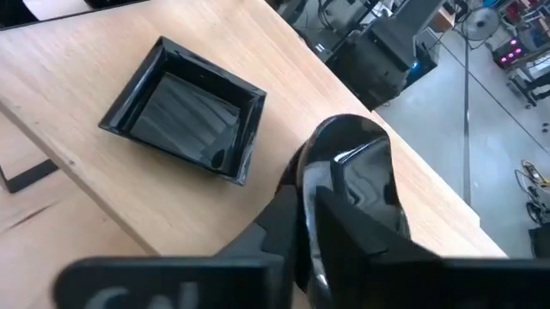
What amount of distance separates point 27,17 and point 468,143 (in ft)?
10.91

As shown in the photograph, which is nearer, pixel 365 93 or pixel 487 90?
pixel 365 93

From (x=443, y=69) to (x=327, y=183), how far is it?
4033mm

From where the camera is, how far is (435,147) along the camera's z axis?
2.37 metres

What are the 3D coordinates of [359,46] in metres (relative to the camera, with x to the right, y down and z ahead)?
(0.093, -0.115, 0.302)

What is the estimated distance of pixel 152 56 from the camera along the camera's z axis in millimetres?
132

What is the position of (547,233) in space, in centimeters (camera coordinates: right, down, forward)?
(242.0, 70.9, 244.5)

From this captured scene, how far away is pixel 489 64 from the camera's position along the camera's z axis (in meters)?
4.12

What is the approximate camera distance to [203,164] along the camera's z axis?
0.13 metres

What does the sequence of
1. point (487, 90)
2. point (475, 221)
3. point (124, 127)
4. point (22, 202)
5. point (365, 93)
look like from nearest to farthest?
point (124, 127)
point (22, 202)
point (475, 221)
point (365, 93)
point (487, 90)

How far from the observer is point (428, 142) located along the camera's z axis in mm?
2359

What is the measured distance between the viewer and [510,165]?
3069 millimetres

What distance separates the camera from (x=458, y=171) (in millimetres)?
2388

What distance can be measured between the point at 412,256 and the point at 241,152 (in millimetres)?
94

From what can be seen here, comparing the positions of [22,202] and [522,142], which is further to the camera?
[522,142]

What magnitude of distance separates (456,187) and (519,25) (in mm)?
3792

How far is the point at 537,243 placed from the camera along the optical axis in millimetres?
2425
